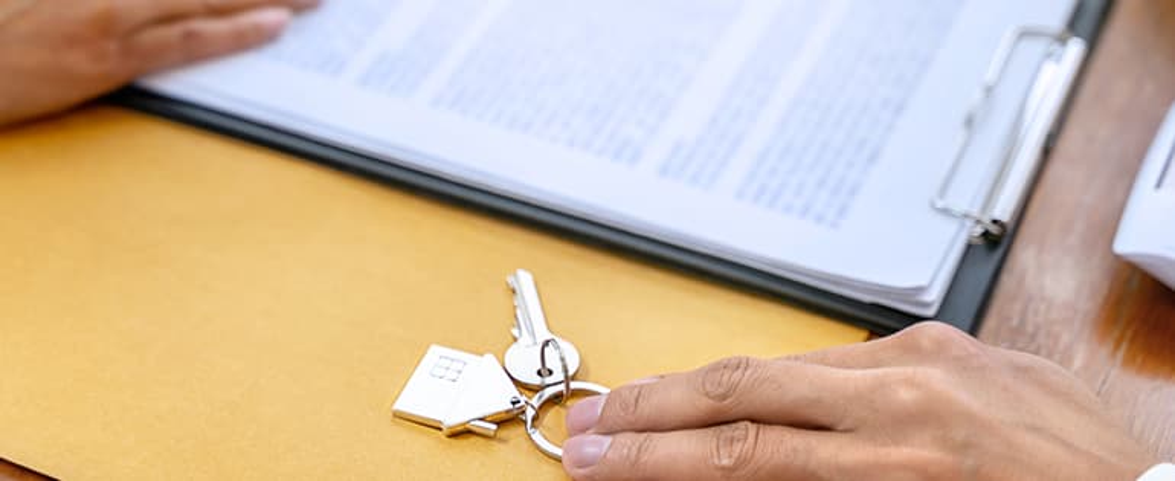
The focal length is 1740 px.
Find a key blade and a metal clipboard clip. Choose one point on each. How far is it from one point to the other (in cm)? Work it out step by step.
Key blade: pixel (528, 309), depth ~ 52.1 cm
Metal clipboard clip: pixel (1021, 133), depth ~ 56.0 cm
Offset across the image ~ 16.7 cm
Depth offset = 56.0 - 52.1 = 3.9 cm
Distance = sqrt(offset across the image**2 + depth offset**2) = sqrt(16.7**2 + 3.9**2) = 17.1 cm
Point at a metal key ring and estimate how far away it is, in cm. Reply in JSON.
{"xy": [547, 399], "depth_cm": 50.0}
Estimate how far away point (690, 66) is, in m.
0.60
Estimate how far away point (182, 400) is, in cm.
49.7
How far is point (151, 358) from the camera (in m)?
0.51
